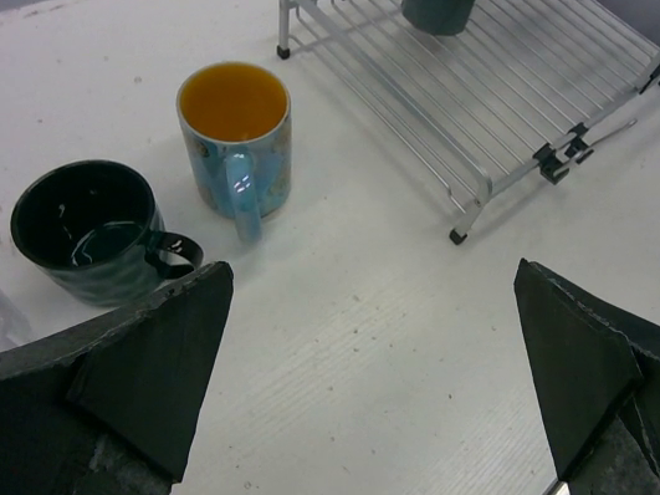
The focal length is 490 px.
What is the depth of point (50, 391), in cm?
6.9
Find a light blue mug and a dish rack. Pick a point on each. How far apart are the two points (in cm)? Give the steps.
Light blue mug: pixel (234, 105), depth ≈ 40.1 cm
Dish rack: pixel (496, 102), depth ≈ 58.1 cm
Difference in the image plane ≈ 25.8 cm
Depth difference = 58.1 - 40.1 = 18.0 cm
Distance = √(difference in the image plane² + depth difference²) = √(25.8² + 18.0²) = 31.5 cm
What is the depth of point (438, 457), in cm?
37.0
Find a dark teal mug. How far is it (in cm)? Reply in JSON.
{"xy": [87, 223], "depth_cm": 38.2}
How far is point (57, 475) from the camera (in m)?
0.07
